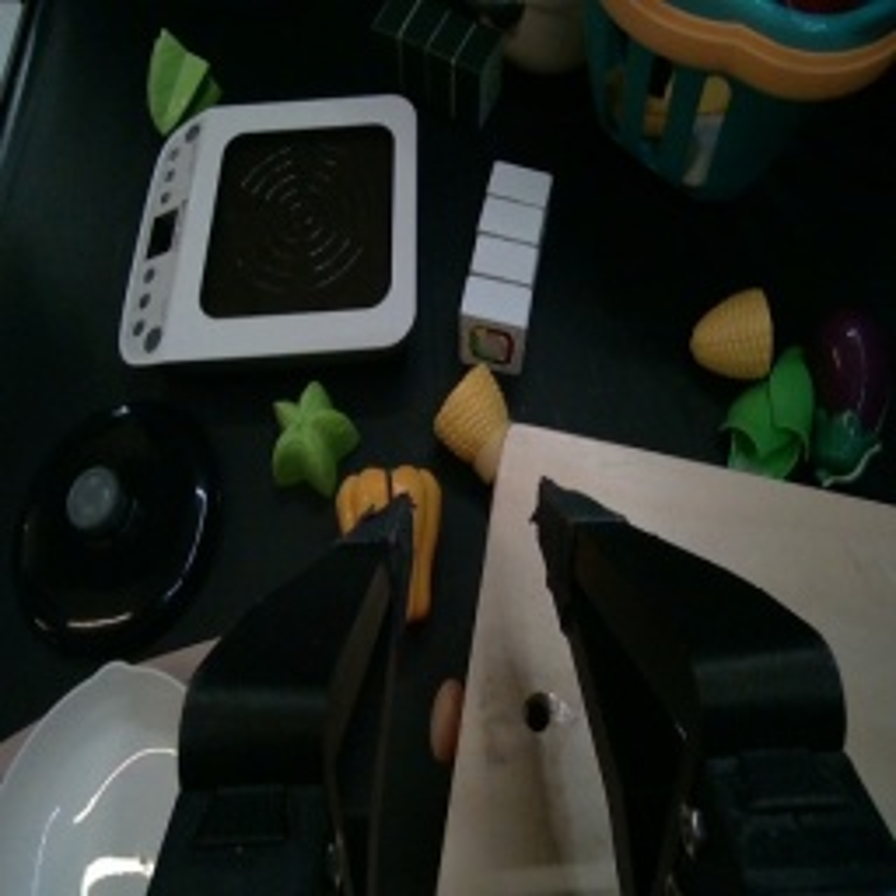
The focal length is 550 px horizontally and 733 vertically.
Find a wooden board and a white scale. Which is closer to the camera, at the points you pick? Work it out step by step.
Wooden board: at (785, 568), depth ≈ 16.5 cm
White scale: at (281, 229), depth ≈ 33.0 cm
Depths: 16.5 < 33.0
Answer: wooden board
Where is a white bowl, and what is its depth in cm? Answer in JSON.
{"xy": [89, 789], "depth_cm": 25.0}
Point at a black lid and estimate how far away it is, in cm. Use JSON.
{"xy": [106, 526], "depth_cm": 27.4}
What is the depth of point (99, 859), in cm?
24.4
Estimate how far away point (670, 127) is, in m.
0.315
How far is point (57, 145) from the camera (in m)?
0.407
